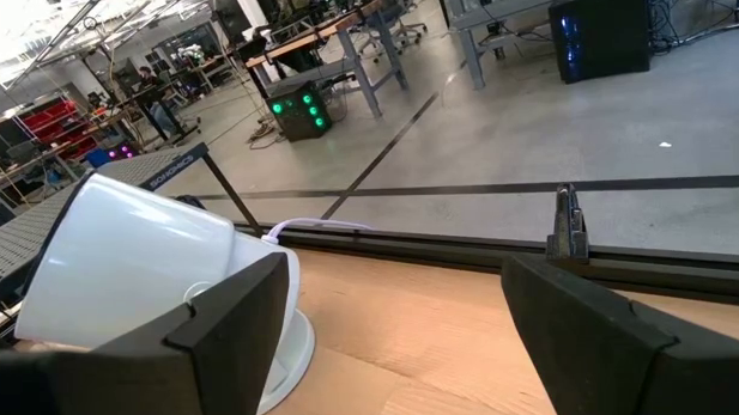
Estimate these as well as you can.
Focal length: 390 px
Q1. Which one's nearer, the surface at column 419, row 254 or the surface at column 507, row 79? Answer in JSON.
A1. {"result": "surface at column 419, row 254"}

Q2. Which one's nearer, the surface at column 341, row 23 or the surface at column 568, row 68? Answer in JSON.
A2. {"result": "surface at column 568, row 68"}

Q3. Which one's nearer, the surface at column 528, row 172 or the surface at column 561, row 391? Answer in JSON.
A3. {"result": "surface at column 561, row 391"}

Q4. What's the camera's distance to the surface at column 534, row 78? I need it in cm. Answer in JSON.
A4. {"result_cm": 266}

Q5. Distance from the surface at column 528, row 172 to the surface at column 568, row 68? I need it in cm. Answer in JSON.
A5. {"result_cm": 105}

